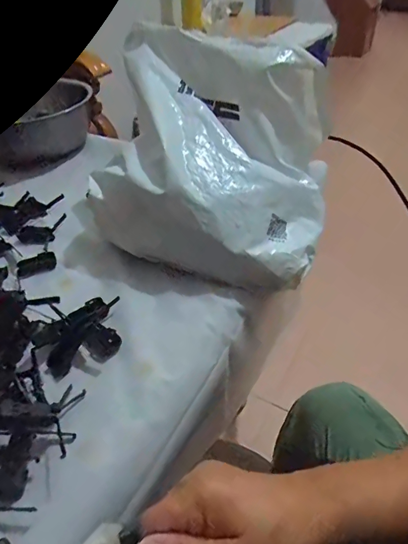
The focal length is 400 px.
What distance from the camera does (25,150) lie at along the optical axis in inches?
26.71

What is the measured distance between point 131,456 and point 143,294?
180 millimetres

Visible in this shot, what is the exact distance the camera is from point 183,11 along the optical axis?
6.229 ft

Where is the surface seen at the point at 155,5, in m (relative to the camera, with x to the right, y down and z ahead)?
(-0.209, -1.145, 1.724)

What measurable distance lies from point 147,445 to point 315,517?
0.162 meters

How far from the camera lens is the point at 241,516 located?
0.223 m

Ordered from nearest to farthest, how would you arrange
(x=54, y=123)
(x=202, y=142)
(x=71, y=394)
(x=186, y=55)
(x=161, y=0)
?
(x=71, y=394) < (x=202, y=142) < (x=186, y=55) < (x=54, y=123) < (x=161, y=0)

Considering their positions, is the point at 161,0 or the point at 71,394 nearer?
the point at 71,394

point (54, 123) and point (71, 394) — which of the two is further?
point (54, 123)

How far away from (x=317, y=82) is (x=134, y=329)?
38.5 centimetres

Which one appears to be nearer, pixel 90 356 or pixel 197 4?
pixel 90 356

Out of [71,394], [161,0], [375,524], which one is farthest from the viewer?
[161,0]

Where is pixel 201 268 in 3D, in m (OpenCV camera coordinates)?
(-0.003, -0.004, 0.464)

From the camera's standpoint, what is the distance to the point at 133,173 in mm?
459

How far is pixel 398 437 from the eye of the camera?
1.475 ft

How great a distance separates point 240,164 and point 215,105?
0.369 ft

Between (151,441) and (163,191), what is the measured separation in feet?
0.828

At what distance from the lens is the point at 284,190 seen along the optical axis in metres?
0.479

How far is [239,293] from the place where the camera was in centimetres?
46.9

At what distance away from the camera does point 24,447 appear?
1.080 ft

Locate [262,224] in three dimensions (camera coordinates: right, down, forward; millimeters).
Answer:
(66, -53, 455)

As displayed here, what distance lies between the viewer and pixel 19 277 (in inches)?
19.11

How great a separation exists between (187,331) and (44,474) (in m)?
0.180
